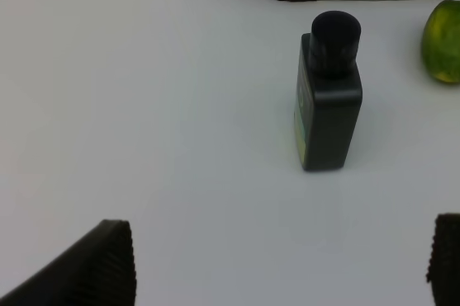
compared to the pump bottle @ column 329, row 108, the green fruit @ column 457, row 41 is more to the right in this shot.
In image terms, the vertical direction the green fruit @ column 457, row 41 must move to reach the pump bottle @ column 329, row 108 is down.
